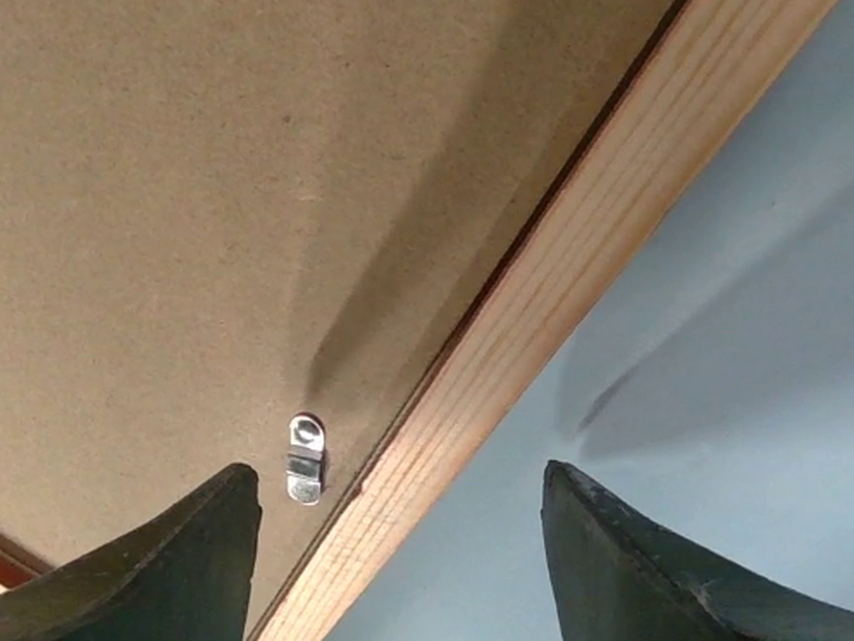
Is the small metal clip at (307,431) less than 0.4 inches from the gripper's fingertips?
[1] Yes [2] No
2
